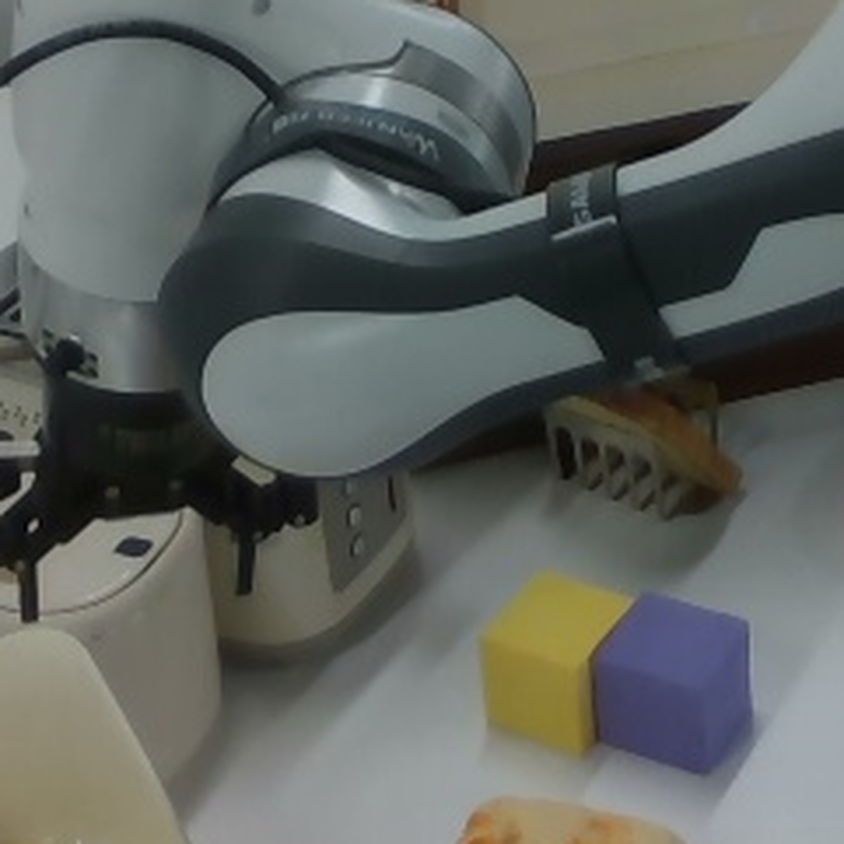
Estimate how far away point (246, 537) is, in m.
0.902
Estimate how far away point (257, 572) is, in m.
0.929
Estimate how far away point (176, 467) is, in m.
0.822
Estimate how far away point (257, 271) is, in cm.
62.8
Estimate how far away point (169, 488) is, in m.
0.856
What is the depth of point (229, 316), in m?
0.631
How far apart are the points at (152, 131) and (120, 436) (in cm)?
15.5
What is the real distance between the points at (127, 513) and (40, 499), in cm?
3.6
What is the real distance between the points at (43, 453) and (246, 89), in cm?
21.3
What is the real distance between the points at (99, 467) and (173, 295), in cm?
18.6
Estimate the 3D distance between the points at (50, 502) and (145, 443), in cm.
8.7
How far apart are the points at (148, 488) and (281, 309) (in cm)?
26.0
